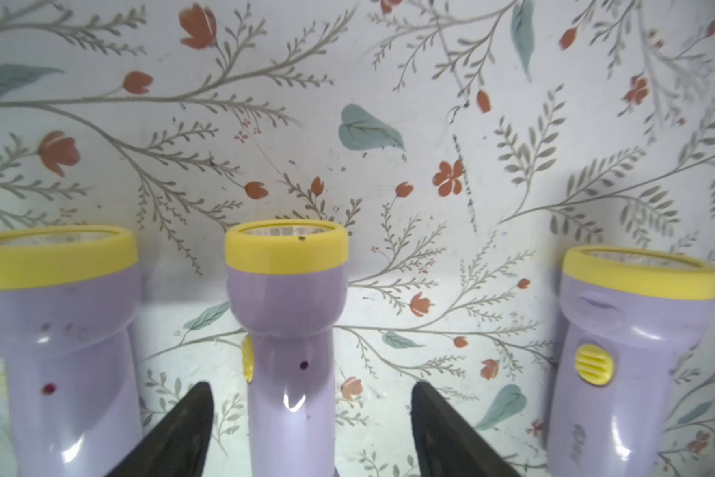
Aligning with the flashlight at <49, 285>. Lateral correction? Vertical correction? 0.079 m left and 0.041 m up should do it.
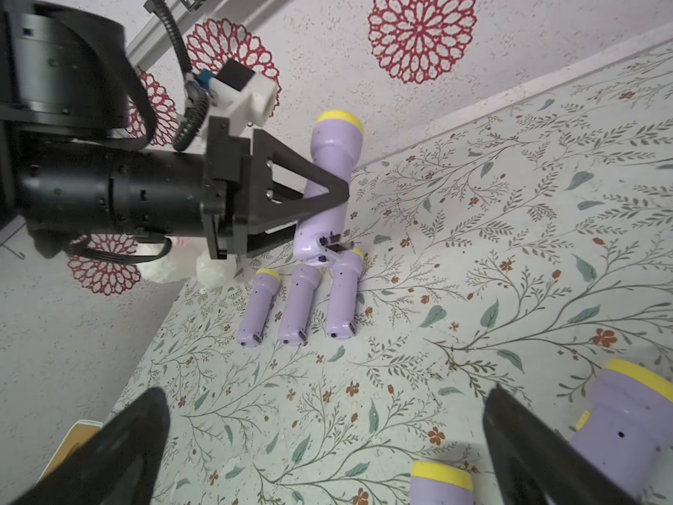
Aligning with the purple flashlight at <335, 135>. Lateral correction? Vertical correction? 0.005 m right and 0.033 m up should do it.
